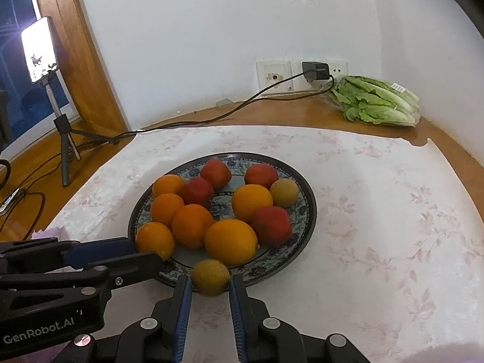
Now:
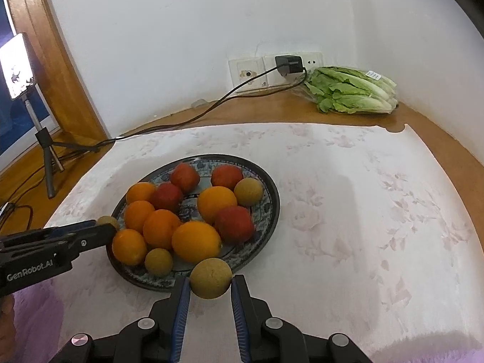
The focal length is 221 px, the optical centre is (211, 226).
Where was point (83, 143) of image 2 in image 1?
[103, 134]
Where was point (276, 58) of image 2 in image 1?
[303, 64]
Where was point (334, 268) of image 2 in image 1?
[366, 276]
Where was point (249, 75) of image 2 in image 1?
[275, 79]
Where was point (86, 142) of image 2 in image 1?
[106, 133]
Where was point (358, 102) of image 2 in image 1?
[384, 113]
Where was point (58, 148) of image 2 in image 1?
[76, 137]
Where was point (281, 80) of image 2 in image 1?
[307, 86]
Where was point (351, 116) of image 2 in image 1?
[376, 126]
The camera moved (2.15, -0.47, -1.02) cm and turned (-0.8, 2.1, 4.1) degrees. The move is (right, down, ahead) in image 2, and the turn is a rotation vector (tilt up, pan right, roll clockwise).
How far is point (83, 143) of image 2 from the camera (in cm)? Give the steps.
In image 1: (103, 134)
Lens distortion: too large to triangulate
Estimated depth ~ 45.4 cm
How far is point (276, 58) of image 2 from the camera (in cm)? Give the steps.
In image 1: (303, 64)
Lens distortion: too large to triangulate
Estimated depth ~ 40.2 cm
